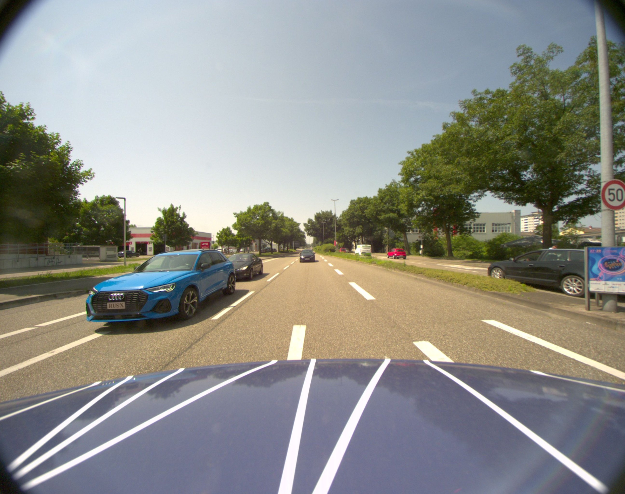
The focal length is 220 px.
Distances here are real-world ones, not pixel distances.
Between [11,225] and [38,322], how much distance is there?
705cm

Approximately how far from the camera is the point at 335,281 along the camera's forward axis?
34.4ft

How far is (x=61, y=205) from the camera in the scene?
417 inches

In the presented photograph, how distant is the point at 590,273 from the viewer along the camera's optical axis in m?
4.27

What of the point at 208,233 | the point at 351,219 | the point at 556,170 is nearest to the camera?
the point at 556,170

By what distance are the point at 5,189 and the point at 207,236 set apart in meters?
69.6

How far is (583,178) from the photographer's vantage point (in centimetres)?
1390

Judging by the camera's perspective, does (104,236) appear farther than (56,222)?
Yes

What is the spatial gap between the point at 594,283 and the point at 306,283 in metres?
8.58

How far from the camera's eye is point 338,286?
9.28 m

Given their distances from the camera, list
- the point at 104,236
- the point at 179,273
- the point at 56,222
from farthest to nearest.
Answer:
the point at 104,236 → the point at 56,222 → the point at 179,273

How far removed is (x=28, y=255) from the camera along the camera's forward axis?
1848 centimetres

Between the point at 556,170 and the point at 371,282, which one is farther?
the point at 556,170

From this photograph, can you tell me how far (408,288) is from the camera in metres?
8.50

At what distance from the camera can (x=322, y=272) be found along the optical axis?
47.9ft

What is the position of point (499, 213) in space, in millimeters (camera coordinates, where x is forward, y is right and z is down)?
(69836, 59030, -11486)

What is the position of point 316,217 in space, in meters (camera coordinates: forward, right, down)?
(76.48, 1.00, -11.01)

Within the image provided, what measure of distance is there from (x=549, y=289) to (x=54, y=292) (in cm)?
1826

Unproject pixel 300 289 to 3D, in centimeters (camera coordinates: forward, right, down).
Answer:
(890, -55, 163)

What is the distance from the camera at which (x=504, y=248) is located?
27696 mm

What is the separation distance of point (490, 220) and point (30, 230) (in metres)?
91.6

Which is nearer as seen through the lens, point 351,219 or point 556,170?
point 556,170

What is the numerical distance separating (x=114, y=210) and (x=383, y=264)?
3668 centimetres
